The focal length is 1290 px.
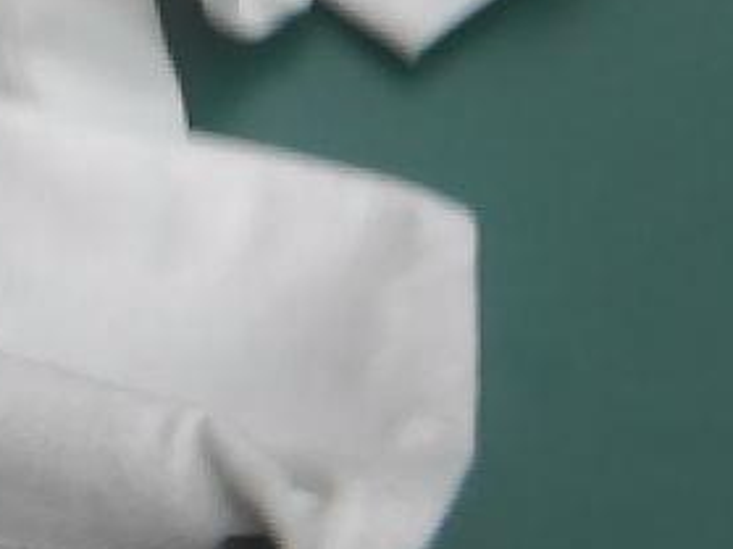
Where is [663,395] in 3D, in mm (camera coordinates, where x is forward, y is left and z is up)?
(242, -54, -22)

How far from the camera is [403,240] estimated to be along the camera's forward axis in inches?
9.01

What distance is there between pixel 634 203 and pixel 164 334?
97 mm

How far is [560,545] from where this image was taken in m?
0.231

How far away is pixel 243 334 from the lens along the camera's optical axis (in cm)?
21.6

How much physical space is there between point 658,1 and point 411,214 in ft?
0.256

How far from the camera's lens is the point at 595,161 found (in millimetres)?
257

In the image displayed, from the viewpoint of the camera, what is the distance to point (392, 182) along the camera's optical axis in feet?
0.780

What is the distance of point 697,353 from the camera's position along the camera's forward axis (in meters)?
0.246

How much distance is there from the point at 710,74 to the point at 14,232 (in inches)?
5.54

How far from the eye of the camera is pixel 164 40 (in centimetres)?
25.0

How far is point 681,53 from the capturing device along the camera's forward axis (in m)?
0.267

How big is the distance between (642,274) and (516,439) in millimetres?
41

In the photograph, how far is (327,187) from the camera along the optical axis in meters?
0.235

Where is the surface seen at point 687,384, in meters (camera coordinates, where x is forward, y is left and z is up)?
(0.244, -0.059, -0.020)

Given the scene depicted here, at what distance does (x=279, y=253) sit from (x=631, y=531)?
8.0 cm

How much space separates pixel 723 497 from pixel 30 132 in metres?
0.141

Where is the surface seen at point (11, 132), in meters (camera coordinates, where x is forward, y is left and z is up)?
(0.229, 0.063, 0.025)
